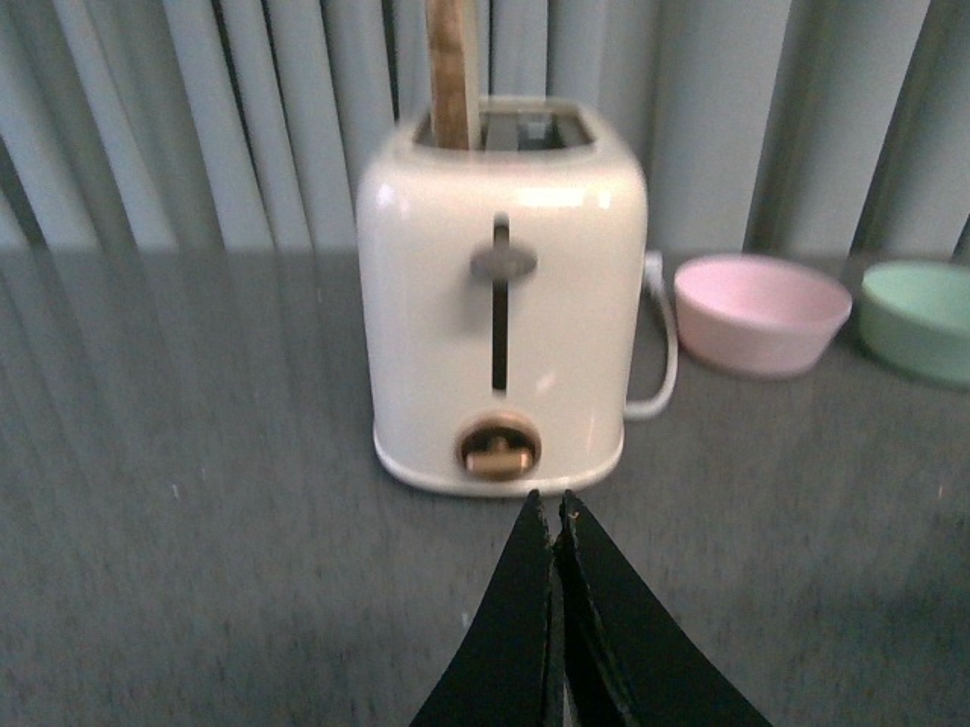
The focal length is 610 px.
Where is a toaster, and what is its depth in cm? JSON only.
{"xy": [503, 249], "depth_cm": 21.1}
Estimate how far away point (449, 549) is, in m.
0.28
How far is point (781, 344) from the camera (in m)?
0.38
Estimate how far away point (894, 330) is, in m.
0.40
